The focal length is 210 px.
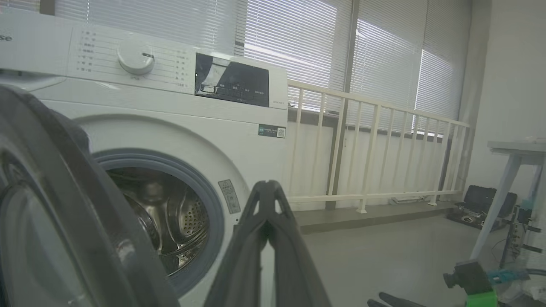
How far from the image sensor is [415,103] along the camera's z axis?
2123 mm

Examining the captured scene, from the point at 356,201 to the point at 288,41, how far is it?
144.3cm

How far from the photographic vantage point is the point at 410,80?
2.059 m

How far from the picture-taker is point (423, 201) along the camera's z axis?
7.302 feet

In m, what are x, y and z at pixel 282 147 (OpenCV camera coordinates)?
(0.020, -0.038, 0.485)

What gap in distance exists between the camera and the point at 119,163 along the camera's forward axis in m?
0.380

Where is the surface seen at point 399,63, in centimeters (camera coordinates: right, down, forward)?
(120.6, -96.5, 197.1)

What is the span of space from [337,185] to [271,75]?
1473mm

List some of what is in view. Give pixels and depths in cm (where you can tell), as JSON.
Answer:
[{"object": "white table leg", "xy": [503, 192]}, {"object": "door", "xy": [51, 204]}, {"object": "cream railing", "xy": [375, 149], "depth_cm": 186.4}]

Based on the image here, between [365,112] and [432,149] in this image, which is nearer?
[365,112]

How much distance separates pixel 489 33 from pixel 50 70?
11.927 ft

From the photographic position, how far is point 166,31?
1.175 m

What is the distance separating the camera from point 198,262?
0.479m

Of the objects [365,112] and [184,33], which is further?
[365,112]

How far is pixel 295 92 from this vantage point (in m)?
1.509

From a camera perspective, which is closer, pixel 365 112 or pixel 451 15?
pixel 365 112

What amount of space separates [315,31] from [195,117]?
1.588 meters

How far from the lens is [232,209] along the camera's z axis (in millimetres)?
480
